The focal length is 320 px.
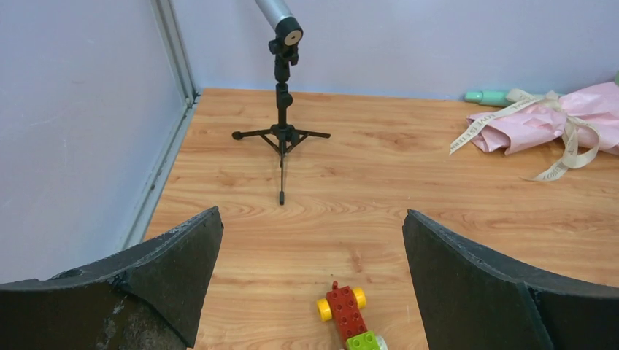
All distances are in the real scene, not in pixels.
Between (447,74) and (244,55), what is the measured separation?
45.1cm

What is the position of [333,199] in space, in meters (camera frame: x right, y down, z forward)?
(0.032, 0.036, 0.539)

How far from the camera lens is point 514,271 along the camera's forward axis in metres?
0.08

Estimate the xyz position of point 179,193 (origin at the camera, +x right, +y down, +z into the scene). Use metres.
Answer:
(-0.230, 0.026, 0.531)

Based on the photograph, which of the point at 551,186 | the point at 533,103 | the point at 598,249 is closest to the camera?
the point at 598,249

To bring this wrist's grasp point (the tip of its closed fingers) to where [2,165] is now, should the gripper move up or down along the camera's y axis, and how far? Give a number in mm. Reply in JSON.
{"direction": "up", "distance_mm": 30}

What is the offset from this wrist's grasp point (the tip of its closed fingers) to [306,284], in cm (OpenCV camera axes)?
(-1.0, 13.1, 29.2)

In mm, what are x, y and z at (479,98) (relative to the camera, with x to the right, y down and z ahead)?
(379, -184, 724)

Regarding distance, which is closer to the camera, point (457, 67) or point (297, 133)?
point (297, 133)

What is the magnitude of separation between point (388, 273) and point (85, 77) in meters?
0.50

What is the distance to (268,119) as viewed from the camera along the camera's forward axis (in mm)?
665

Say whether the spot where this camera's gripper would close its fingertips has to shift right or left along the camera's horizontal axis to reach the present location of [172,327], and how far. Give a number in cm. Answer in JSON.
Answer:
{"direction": "left", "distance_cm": 4.3}

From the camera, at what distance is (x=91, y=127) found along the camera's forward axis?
0.43 metres

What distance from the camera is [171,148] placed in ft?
2.03

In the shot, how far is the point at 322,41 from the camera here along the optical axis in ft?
2.14

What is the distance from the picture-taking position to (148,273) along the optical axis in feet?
0.27

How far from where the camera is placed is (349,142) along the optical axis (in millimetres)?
632

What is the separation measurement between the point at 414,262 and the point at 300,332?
0.32 meters

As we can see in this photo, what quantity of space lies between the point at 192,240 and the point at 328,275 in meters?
0.36

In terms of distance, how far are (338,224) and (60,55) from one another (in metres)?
0.43

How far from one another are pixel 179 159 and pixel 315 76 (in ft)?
1.13

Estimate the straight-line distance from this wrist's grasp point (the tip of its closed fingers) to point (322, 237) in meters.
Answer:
0.35

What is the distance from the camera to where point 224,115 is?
66.7 cm

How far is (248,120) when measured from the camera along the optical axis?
25.96 inches

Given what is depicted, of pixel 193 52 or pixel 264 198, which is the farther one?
pixel 193 52

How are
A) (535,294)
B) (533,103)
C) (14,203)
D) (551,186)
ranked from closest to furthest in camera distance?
(535,294) → (14,203) → (551,186) → (533,103)

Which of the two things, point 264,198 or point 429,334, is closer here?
point 429,334
